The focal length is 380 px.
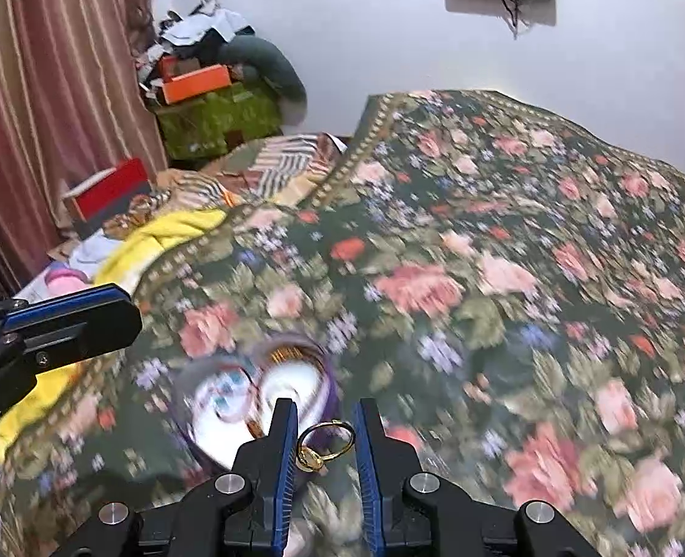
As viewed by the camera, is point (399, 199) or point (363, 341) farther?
point (399, 199)

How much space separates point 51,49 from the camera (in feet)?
3.588

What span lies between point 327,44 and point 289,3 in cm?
28.1

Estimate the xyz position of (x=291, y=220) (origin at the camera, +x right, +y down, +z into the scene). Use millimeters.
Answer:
(-53, -60, 389)

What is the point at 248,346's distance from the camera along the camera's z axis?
0.268m

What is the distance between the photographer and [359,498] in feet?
0.591

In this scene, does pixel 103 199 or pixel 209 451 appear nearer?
pixel 209 451

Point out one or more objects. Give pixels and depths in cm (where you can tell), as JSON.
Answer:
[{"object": "purple heart-shaped jewelry box", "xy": [258, 398], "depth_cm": 21.2}, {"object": "floral bedspread", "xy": [515, 306], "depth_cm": 25.3}, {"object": "gold ring", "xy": [324, 444]}]

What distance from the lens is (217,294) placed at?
0.316 m

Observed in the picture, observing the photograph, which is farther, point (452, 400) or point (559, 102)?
point (559, 102)

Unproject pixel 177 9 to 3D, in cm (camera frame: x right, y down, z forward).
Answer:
(-76.6, -135.6, 138.4)

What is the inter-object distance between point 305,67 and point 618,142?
4.474 feet

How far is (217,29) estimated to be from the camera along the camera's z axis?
1275 millimetres

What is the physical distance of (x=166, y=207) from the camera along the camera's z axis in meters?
0.852

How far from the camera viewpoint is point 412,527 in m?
0.064

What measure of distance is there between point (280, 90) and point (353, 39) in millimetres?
428

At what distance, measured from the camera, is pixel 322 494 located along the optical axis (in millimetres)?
184

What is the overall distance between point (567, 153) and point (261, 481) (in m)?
0.739
